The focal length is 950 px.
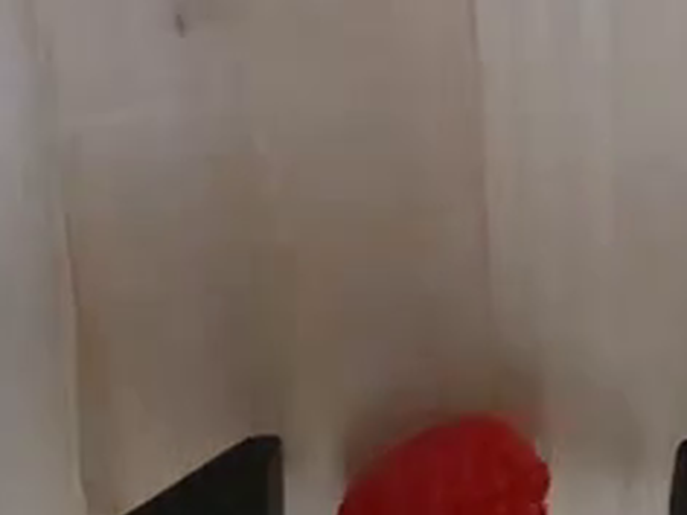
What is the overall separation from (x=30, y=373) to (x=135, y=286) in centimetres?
1.5

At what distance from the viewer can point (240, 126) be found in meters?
0.094

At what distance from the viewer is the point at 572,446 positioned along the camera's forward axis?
0.098m

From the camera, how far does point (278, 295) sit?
0.319ft

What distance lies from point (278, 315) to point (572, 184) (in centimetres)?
3.2

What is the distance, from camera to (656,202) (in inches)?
3.65

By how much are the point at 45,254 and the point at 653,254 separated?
62 millimetres

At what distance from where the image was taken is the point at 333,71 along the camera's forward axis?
9.2cm

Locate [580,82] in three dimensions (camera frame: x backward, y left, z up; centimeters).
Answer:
(-9.1, -2.3, 1.7)

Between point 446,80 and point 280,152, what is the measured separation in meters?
0.018

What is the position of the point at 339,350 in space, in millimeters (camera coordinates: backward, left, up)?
(-98, 0, -10)

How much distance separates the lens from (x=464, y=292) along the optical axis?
0.096 meters

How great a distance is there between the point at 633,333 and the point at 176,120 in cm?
5.1

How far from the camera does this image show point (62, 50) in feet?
0.307

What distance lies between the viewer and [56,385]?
0.100 metres

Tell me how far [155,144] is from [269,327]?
2.1cm

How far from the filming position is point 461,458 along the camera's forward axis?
93 millimetres

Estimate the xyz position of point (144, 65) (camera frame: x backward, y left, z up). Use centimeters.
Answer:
(-9.3, 1.9, 1.8)
